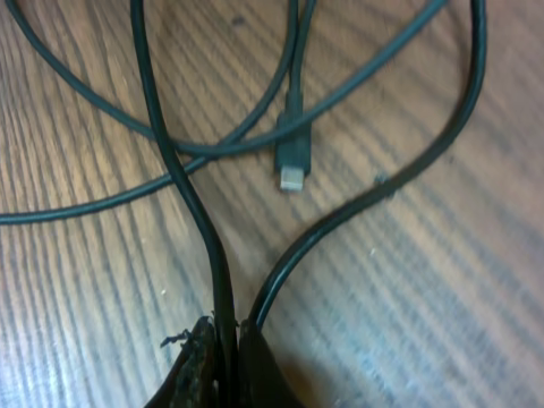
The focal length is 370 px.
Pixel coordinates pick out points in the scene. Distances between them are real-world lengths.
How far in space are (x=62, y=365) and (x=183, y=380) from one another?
3.00 inches

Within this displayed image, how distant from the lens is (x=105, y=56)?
0.146 metres

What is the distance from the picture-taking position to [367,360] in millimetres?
117

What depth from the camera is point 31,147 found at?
0.436 feet

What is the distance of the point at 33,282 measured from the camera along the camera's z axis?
0.119 meters

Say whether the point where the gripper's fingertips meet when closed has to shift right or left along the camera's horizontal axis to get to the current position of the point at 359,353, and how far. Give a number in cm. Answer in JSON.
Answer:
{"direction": "right", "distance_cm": 3.7}

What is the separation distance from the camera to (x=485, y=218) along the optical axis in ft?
0.431

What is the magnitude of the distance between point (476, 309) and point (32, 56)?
193 mm

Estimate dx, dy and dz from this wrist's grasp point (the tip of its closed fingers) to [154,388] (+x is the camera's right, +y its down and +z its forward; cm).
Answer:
(-2.7, 2.3, 1.7)

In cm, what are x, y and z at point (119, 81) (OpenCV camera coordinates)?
(-6.2, -5.0, 14.2)

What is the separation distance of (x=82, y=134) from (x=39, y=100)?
26 millimetres

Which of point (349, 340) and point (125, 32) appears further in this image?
point (125, 32)

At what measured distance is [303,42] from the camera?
0.148 metres

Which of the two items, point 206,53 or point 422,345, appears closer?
point 422,345

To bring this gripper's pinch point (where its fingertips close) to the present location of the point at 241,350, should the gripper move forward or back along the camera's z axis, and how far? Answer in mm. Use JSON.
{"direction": "back", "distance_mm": 21}

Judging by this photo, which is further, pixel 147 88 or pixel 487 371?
pixel 147 88

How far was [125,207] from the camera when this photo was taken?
0.419 feet

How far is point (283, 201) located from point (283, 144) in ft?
0.066

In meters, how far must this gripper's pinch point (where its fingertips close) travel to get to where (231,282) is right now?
0.025

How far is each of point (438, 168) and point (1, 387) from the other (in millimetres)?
164

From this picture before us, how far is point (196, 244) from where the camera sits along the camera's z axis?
0.409ft

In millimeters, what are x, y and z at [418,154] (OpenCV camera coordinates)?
(52, -18, 137)

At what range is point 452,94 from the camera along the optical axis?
145 mm

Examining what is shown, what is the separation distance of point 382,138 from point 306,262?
0.054 m

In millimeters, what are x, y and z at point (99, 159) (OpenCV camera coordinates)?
(-65, -17, 132)
